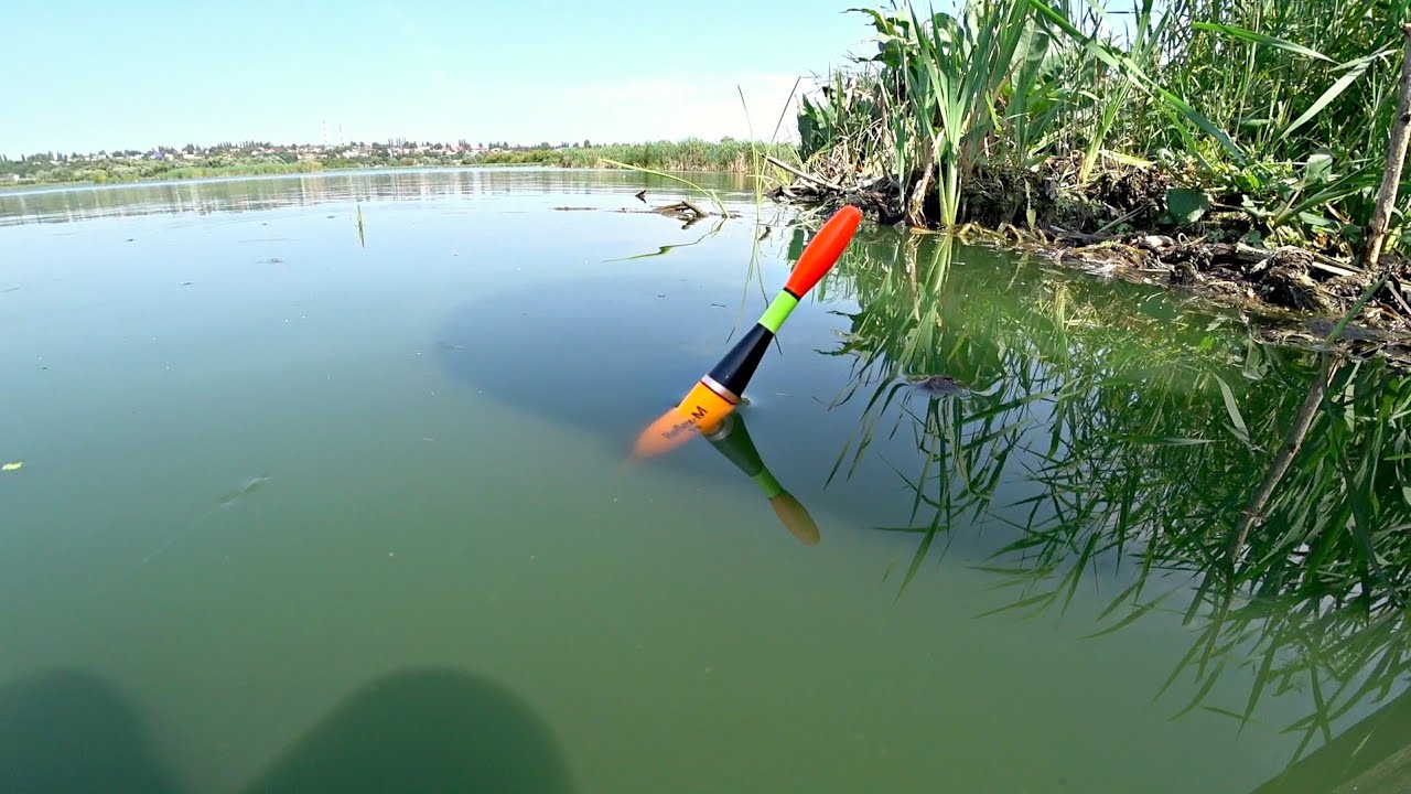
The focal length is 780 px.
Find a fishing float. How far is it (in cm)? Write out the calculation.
Position in the image: (750, 346)
Edge pixels: (648, 457), (860, 211)
Size in pixels = sqrt((860 - 648)^2 + (457 - 211)^2) = 325 px
True size: about 16.0 cm
Distance from the camera = focal length * true size / size in pixels = 780 * 16.0 / 325 = 38.4 cm
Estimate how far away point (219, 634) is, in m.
0.24
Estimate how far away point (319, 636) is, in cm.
24.0
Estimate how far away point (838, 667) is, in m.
0.23
